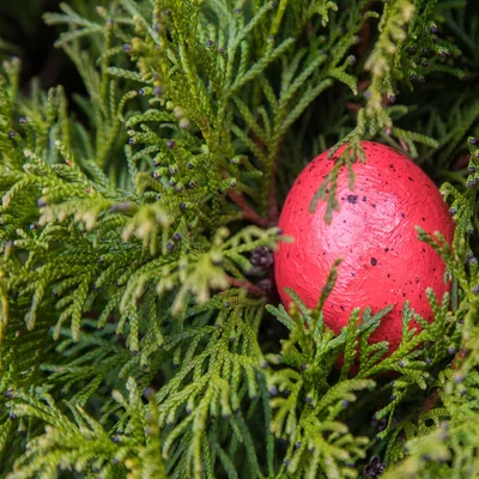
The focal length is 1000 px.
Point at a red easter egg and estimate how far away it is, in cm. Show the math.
Position in the image: (365, 240)
Opposite edges: (334, 331), (396, 151)
Apparent size = sqrt((396 - 334)^2 + (331 - 151)^2) = 190 px
Physical size ≈ 4.9 cm
Depth = focal length * physical size / apparent size = 1000 * 4.9 / 190 = 25.8 cm
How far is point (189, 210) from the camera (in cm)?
26.3
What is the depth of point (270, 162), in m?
0.287
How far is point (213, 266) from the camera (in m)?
0.238
